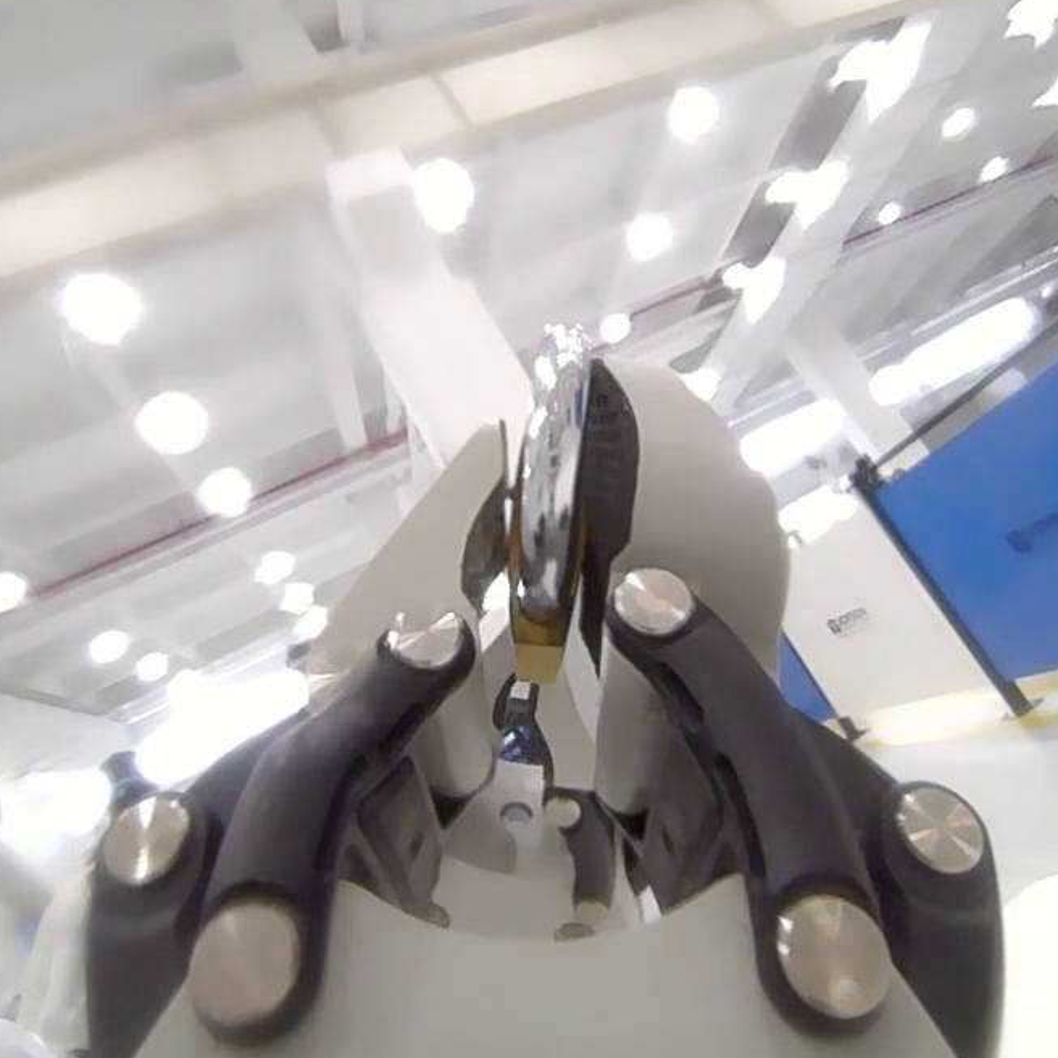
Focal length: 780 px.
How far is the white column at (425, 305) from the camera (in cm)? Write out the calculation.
Physical span ≈ 47.8 cm
Endpoints: (368, 333), (468, 285)
Apparent span = √((468 - 368)² + (333 - 285)²) = 111 px
Distance from the camera = focal length × physical span / apparent span = 780 × 47.8 / 111 = 335.9 cm
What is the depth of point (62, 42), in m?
3.125
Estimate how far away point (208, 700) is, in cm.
784.5
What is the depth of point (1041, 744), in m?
2.751
